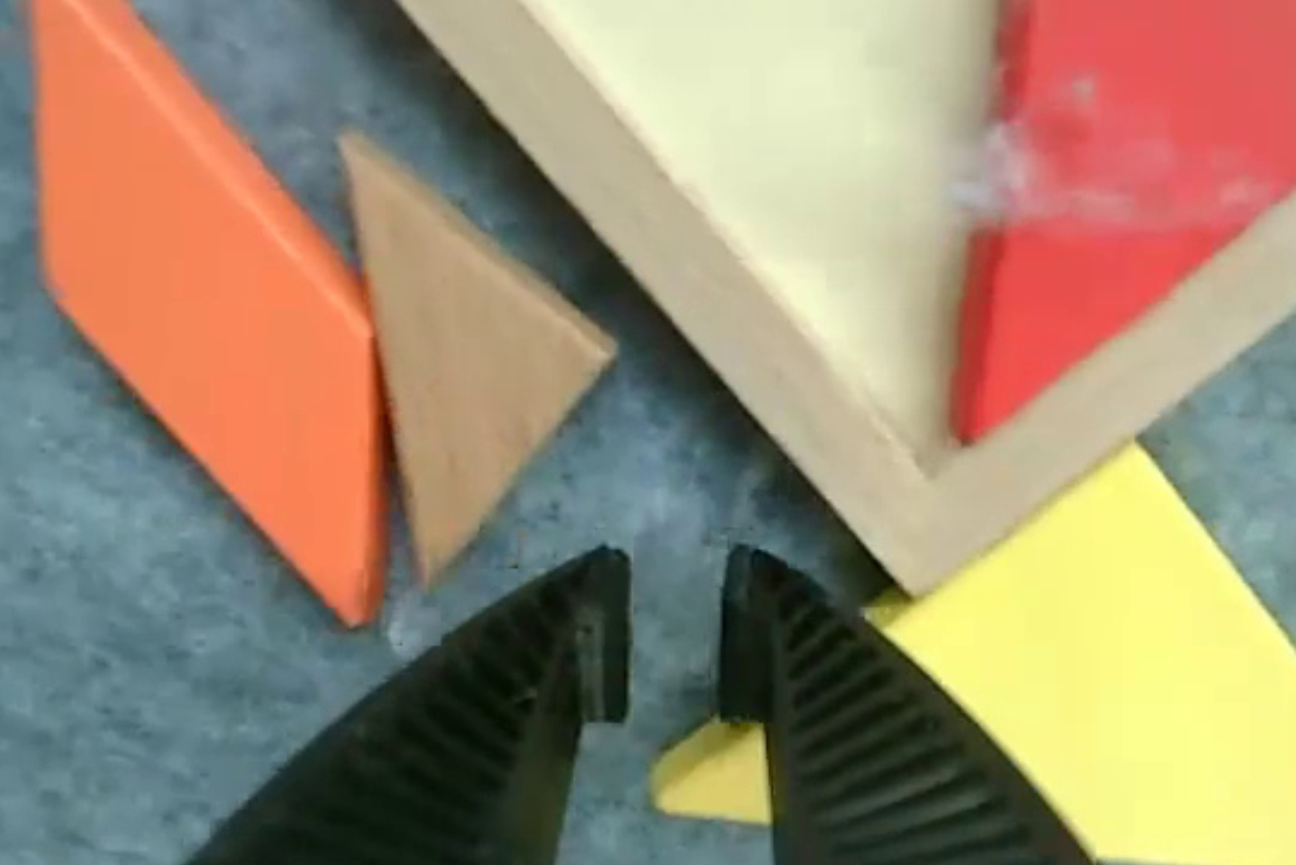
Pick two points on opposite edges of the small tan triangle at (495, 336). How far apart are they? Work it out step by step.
Actual size ≈ 2.1 cm
Edge pixels: (381, 357), (583, 320)
Size in pixels = √((583 - 381)² + (357 - 320)²) = 205 px
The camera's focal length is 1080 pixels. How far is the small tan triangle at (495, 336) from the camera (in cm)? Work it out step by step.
Depth = focal length · actual size / size in pixels = 1080 · 2.1 / 205 = 11.1 cm
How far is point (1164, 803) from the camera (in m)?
0.127
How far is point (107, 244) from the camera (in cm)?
11.2
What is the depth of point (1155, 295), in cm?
11.0
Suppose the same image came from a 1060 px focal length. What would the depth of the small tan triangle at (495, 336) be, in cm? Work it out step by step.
Depth = focal length · actual size / size in pixels = 1060 · 2.1 / 205 = 10.9 cm
